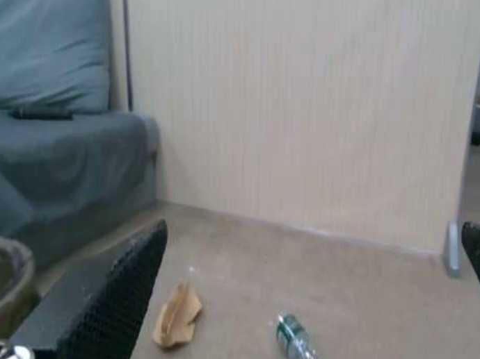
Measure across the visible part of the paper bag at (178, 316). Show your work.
True size ≈ 8.0 cm
Edge pixels: (161, 311), (194, 322)
Size in pixels = √((194 - 161)² + (322 - 311)²) = 35 px
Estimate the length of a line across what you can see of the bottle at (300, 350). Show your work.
True size ≈ 5.6 cm
Edge pixels: (288, 358), (311, 345)
Size in pixels = √((311 - 288)² + (358 - 345)²) = 26 px
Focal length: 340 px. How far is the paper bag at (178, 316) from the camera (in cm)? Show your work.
Distance = focal length · true size / size in pixels = 340 · 8.0 / 35 = 77.7 cm
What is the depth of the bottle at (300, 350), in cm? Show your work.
Distance = focal length · true size / size in pixels = 340 · 5.6 / 26 = 73.2 cm
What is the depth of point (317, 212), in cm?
133.1
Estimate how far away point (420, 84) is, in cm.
112.2
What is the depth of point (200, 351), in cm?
71.9
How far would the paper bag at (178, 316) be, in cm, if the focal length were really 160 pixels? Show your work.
Distance = focal length · true size / size in pixels = 160 · 8.0 / 35 = 36.6 cm
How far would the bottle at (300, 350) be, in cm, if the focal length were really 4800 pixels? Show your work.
Distance = focal length · true size / size in pixels = 4800 · 5.6 / 26 = 1033.8 cm
